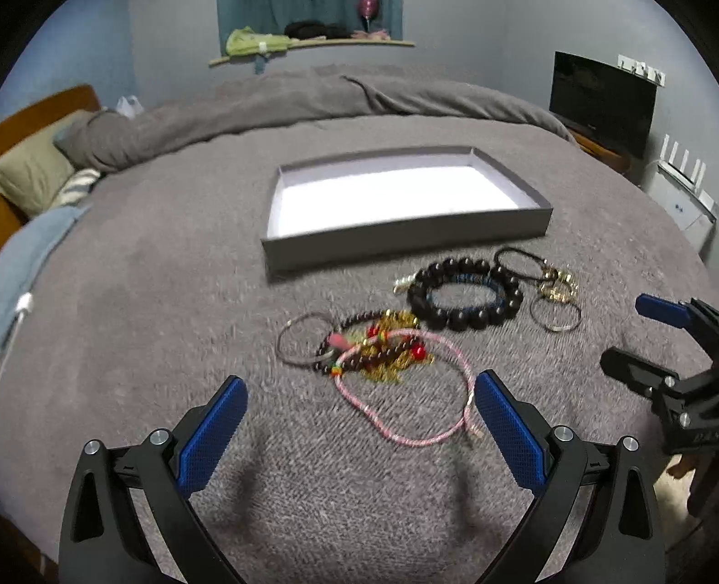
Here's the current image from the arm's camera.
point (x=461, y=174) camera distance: 36.4 cm
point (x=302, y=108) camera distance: 63.9 cm
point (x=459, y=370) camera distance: 15.8 cm
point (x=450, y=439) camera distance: 13.0 cm
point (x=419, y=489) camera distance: 11.5 cm
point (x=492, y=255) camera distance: 24.0 cm
